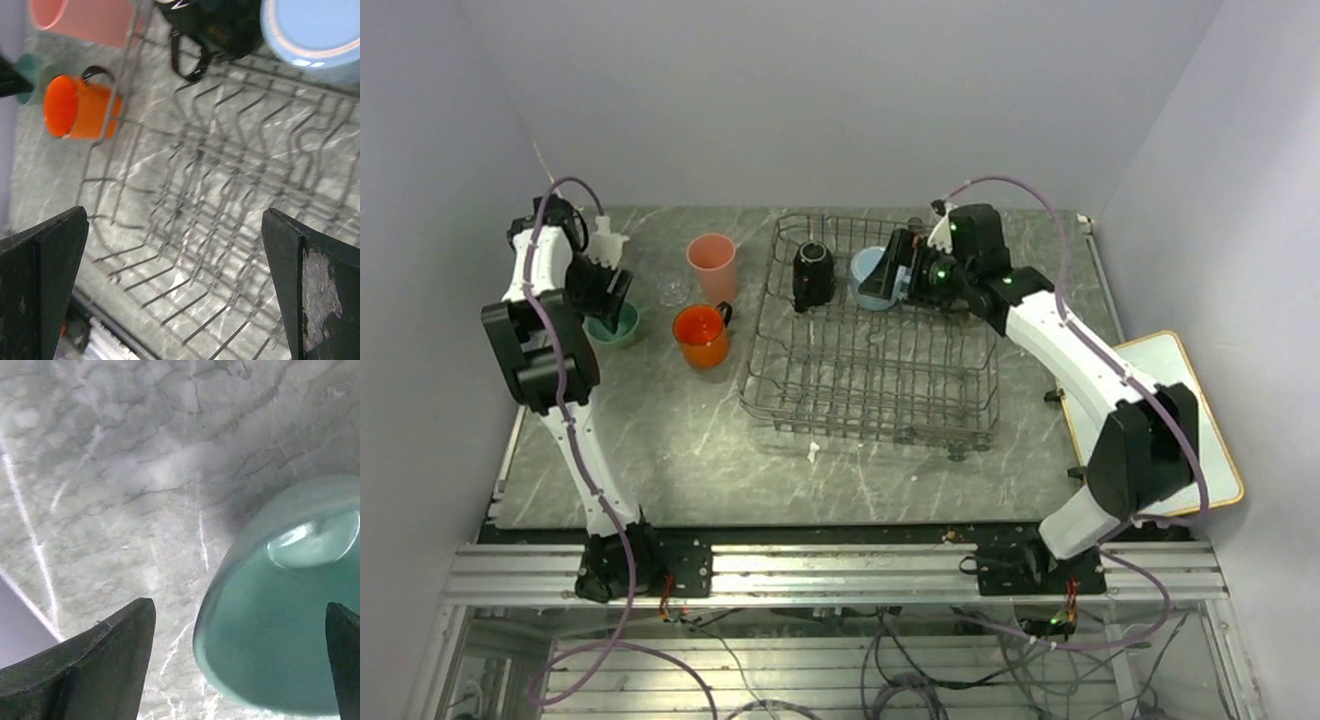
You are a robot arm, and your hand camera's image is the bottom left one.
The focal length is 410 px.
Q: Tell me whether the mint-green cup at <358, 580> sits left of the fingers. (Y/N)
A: N.
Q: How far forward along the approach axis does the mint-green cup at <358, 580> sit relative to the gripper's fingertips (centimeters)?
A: 2.0
